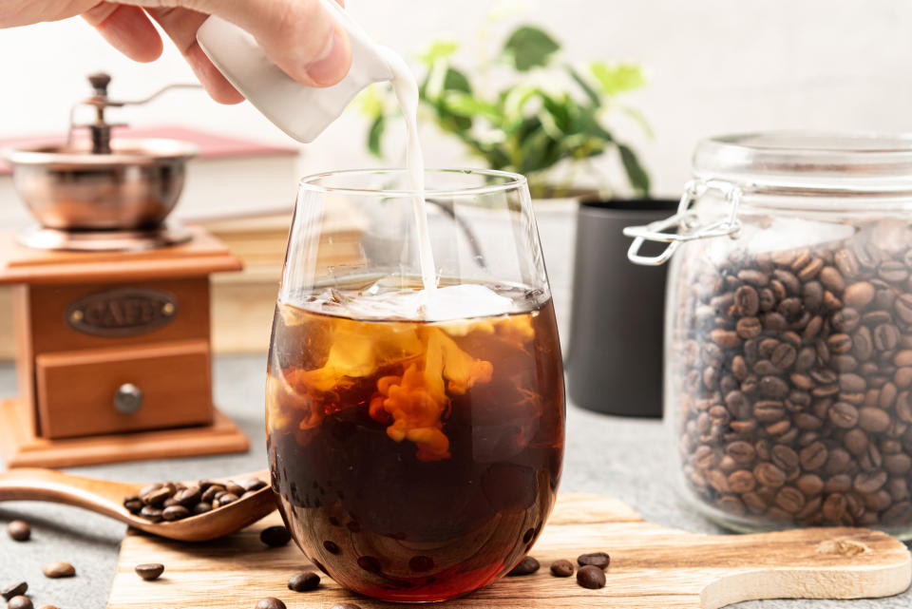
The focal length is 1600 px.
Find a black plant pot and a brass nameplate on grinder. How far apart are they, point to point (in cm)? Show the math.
Black plant pot: at (616, 314), depth ≈ 67.5 cm
Brass nameplate on grinder: at (122, 312), depth ≈ 63.7 cm
Difference in the image plane ≈ 20.1 cm
Depth difference = 67.5 - 63.7 = 3.8 cm
Straight-line distance = √(difference in the image plane² + depth difference²) = √(20.1² + 3.8²) = 20.5 cm
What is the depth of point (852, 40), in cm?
86.4
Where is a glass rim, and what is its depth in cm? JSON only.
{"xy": [411, 192], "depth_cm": 46.2}
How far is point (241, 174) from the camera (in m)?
0.755
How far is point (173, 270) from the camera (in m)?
0.635
